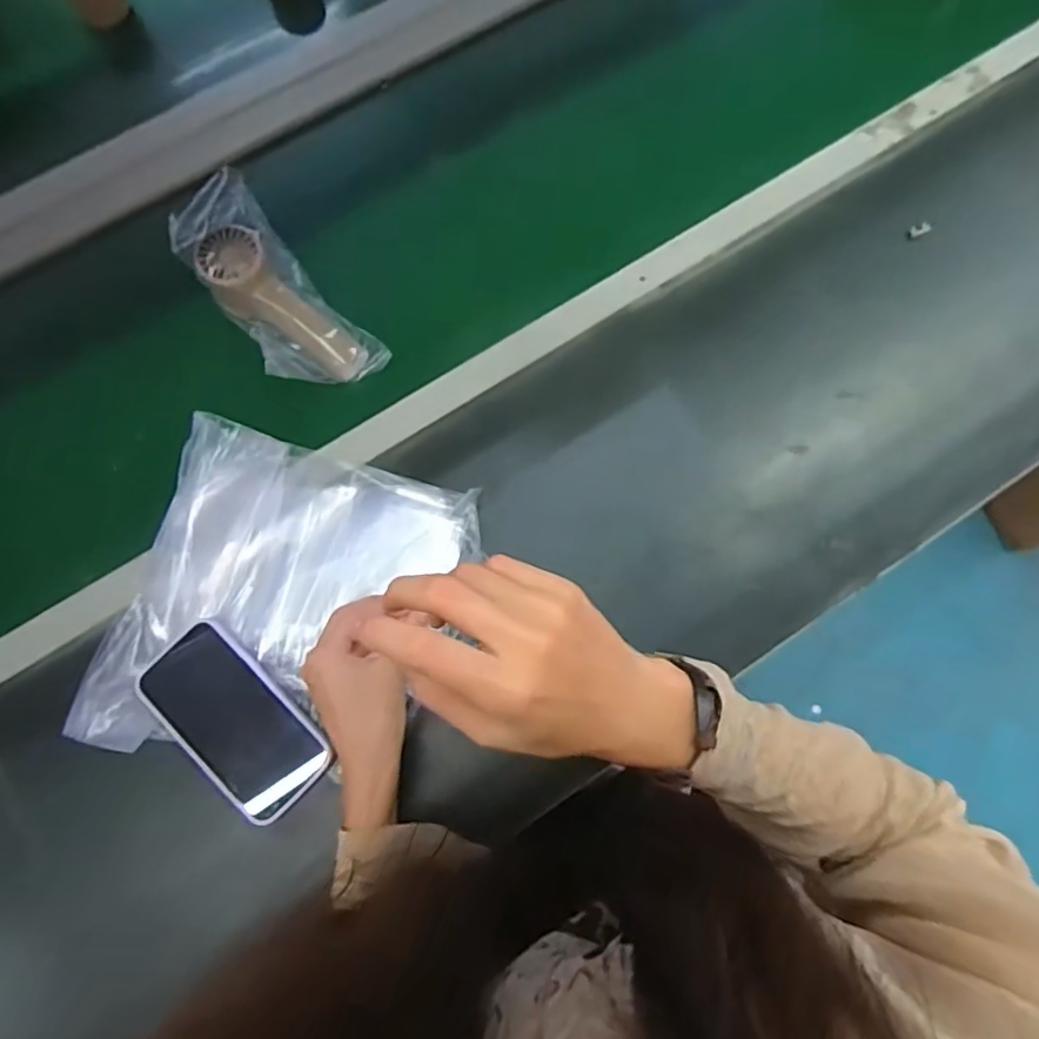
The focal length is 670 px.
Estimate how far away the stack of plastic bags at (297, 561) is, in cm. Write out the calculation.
Edge pixels: (256, 429), (119, 752)
Real span ≈ 26.6 cm
Span in the image = √((256 - 119)² + (752 - 429)²) = 351 px
Depth = focal length · real span / span in the image = 670 · 26.6 / 351 = 50.8 cm
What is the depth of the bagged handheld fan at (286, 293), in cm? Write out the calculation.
Edge pixels: (196, 192), (357, 381)
Real span ≈ 21.0 cm
Span in the image = √((357 - 196)² + (381 - 192)²) = 248 px
Depth = focal length · real span / span in the image = 670 · 21.0 / 248 = 56.7 cm
